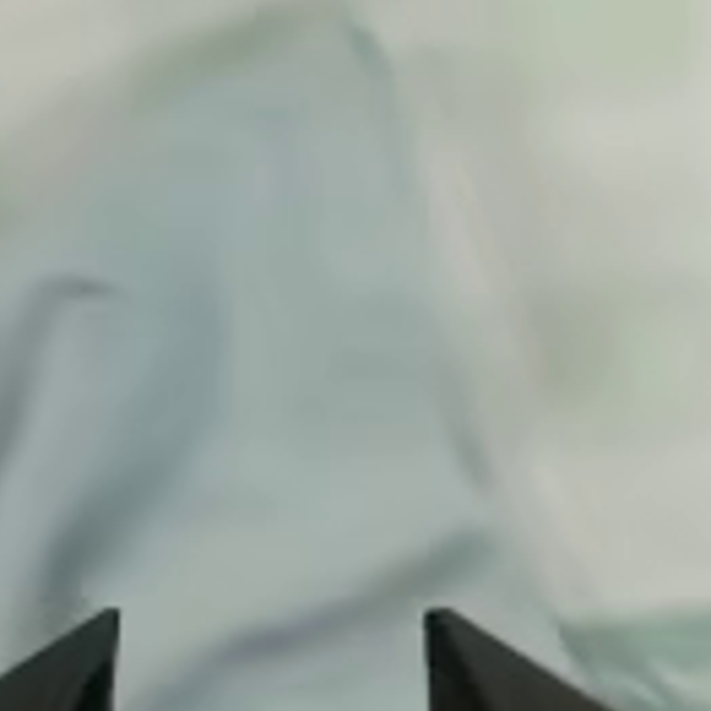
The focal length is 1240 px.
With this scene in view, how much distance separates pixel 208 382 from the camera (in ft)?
1.02

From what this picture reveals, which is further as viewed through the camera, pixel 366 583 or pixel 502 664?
pixel 366 583

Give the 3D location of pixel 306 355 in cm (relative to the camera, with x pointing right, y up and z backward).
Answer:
(-1.2, 0.0, -30.2)

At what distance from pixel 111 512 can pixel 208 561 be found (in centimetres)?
2.9

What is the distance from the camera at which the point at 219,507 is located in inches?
12.48

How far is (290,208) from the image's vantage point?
0.29m

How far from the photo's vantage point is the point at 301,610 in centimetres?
31.8

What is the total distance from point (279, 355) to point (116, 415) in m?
0.05

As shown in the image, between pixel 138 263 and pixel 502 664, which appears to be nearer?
pixel 502 664

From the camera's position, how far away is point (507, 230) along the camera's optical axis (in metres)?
0.28

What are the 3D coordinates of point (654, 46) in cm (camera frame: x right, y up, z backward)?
(6.2, 6.4, -26.8)

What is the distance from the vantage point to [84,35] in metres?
0.30

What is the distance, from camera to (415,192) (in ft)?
0.94

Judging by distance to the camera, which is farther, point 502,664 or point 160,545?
point 160,545

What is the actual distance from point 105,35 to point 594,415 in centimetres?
14.5

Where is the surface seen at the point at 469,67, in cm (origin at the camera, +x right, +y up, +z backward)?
(2.5, 6.3, -27.7)

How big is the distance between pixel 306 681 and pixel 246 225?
12.0 cm

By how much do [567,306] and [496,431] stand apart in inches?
1.34

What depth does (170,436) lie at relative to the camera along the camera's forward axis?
0.32 meters

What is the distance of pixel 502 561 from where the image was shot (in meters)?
0.30
